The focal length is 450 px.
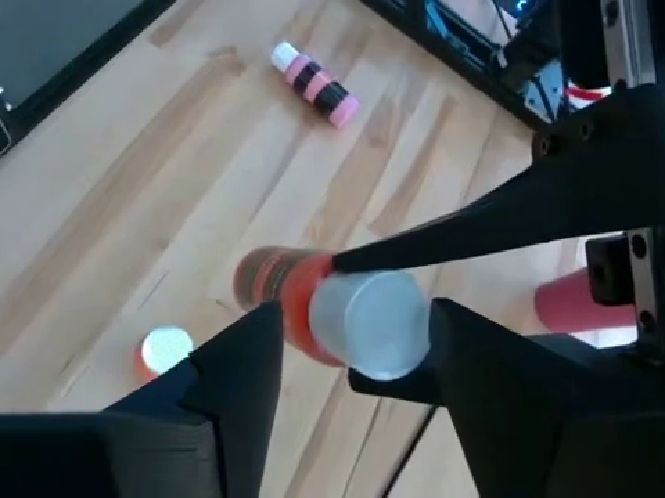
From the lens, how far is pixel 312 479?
13.79 inches

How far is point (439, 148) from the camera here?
528mm

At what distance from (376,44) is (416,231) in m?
0.497

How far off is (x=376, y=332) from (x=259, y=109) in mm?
382

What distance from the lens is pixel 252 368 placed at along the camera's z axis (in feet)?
0.241

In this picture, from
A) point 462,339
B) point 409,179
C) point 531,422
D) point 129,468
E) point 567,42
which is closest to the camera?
point 129,468

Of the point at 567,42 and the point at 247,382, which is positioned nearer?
the point at 247,382

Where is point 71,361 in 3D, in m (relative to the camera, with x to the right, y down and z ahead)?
(-0.184, 0.080, 0.313)

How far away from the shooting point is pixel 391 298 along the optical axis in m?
0.111

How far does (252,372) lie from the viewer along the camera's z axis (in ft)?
0.240

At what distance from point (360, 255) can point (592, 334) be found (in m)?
0.504

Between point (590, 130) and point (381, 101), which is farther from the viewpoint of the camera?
point (381, 101)

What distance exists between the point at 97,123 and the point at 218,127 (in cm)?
10.3

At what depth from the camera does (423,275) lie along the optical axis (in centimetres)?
45.6

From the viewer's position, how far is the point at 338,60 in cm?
51.2

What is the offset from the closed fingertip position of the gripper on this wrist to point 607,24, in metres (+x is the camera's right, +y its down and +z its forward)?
(0.064, -0.077, 0.009)

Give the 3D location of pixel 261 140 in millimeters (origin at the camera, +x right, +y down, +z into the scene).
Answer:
(-69, -105, 435)

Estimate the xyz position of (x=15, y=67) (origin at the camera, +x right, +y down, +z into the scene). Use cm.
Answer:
(-26.2, -15.1, 36.3)

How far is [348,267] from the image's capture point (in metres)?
0.119

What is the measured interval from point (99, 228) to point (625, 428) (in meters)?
0.371

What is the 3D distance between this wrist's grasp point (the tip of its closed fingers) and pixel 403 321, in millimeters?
10

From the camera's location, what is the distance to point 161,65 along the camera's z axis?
0.420 metres

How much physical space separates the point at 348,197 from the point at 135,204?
19.8cm

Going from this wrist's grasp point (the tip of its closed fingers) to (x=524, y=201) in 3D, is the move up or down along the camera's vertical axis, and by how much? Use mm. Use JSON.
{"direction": "up", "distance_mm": 29}

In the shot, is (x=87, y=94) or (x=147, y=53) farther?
(x=147, y=53)

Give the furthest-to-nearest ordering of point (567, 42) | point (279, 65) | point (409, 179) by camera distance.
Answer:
point (409, 179) > point (279, 65) > point (567, 42)

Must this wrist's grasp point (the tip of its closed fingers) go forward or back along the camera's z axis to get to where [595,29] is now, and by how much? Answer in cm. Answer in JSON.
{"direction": "forward", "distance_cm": 2.7}
